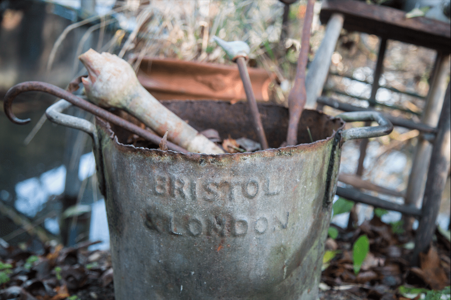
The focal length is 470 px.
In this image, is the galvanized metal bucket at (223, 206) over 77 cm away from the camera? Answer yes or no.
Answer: No.
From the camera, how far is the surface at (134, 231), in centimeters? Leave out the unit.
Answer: 65.8
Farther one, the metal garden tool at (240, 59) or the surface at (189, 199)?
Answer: metal garden tool at (240, 59)
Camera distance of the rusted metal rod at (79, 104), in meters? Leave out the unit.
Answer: 0.671
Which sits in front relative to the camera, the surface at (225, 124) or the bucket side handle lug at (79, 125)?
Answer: bucket side handle lug at (79, 125)
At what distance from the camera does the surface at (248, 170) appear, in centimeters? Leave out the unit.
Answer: 60.0
